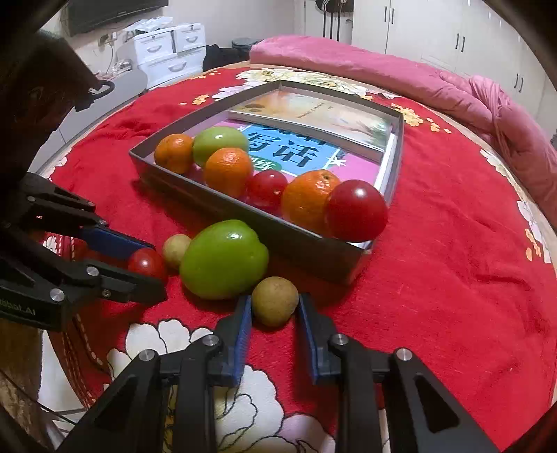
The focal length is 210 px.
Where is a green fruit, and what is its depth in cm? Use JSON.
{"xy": [225, 260], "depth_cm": 10.5}
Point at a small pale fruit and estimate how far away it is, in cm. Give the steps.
Pixel: (275, 294)
Endpoints: (260, 320), (288, 280)
Span in the image = √((288 - 260)² + (320 - 280)²) = 49 px
True span ≈ 2.6 cm
Distance = focal length × true span / span in the image = 210 × 2.6 / 49 = 11.1 cm
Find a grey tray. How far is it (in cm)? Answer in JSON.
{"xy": [333, 260], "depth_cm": 10.8}
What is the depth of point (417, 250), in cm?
13.0
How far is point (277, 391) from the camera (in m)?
0.088
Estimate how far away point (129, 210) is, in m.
0.157
